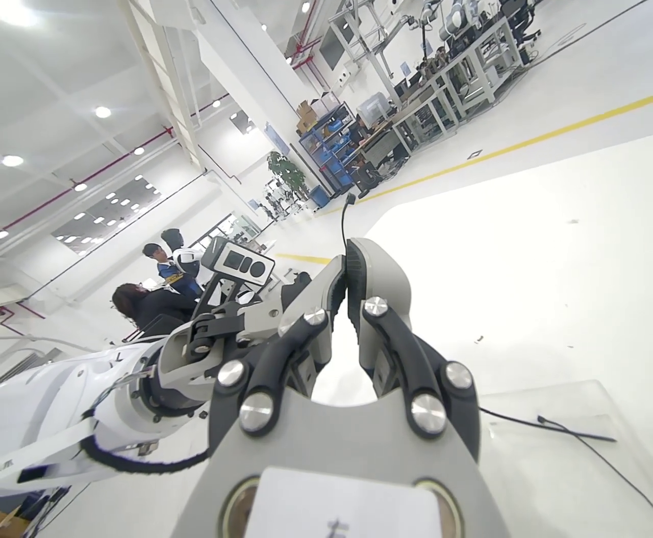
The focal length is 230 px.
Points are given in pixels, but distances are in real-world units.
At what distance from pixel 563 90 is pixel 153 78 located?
23.502ft

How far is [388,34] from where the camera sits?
4.672 meters

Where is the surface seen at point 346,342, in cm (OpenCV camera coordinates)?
(0.1, 16.7, 41.4)

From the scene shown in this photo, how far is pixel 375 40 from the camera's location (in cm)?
477.7

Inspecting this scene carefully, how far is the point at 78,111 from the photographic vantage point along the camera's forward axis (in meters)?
4.358

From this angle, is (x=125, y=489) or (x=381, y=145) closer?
(x=125, y=489)

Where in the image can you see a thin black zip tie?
(344, 224)

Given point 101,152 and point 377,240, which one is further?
point 101,152

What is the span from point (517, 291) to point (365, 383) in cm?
23.4

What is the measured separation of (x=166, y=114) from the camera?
19.694 feet

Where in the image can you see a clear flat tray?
(562, 402)

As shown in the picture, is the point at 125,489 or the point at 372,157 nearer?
the point at 125,489

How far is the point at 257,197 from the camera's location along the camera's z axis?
22.954ft

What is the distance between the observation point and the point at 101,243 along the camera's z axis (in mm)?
5733

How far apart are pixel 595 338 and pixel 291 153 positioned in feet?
17.713

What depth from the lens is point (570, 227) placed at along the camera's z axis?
29.8 cm

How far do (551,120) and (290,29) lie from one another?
245.71 inches

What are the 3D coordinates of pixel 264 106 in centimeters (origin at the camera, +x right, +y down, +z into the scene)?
(-155.6, -275.8, 430.1)

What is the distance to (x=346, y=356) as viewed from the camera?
1.268 ft
